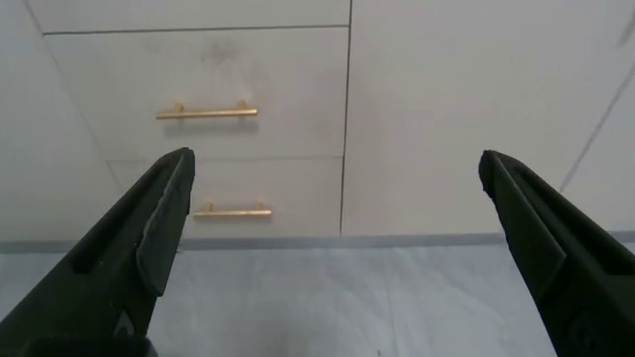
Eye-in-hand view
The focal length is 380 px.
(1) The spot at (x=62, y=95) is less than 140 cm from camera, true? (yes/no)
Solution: yes
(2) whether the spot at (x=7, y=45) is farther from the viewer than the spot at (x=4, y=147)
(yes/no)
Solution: no
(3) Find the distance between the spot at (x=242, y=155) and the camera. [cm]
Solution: 68.4 cm
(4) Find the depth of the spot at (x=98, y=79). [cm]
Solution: 55.8 cm
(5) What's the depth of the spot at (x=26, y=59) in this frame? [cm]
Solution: 53.3 cm
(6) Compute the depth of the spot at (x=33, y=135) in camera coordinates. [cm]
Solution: 63.5 cm
